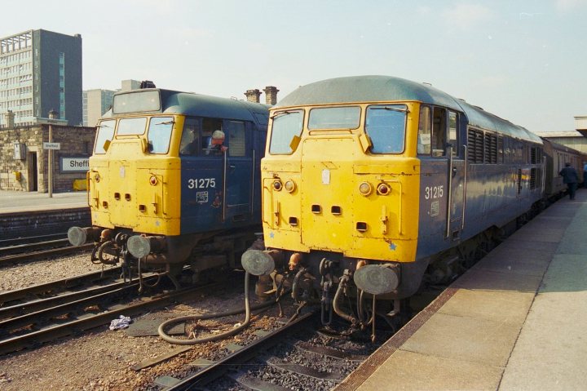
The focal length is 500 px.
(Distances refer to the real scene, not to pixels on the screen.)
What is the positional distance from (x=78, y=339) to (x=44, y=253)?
19.4 ft

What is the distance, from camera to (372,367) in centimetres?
451

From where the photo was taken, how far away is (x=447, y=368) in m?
4.47

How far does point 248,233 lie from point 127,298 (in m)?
2.56

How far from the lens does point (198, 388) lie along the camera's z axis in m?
5.37

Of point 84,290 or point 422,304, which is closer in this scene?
point 422,304

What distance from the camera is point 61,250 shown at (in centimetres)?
1248

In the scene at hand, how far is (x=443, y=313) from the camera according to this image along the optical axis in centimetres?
599

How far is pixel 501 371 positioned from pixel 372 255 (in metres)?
2.11

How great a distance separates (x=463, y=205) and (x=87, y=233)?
6576 mm

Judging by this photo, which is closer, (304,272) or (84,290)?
(304,272)

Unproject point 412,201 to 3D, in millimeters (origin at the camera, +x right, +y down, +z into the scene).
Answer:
(1399, 67, 5918)

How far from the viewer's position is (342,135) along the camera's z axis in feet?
21.0

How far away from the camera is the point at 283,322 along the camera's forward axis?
739cm

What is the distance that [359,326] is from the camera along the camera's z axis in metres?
6.74

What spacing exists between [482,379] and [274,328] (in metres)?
3.52

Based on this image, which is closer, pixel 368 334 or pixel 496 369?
pixel 496 369

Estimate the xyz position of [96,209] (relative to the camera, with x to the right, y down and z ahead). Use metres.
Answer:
(-3.68, 0.26, 9.38)

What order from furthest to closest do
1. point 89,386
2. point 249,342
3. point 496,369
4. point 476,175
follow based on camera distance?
point 476,175 > point 249,342 > point 89,386 > point 496,369

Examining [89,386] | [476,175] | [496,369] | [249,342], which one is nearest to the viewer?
[496,369]

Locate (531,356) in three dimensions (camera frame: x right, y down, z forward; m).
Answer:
(2.23, 1.50, 4.68)

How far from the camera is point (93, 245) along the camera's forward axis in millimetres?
13375

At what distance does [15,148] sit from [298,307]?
2520 centimetres
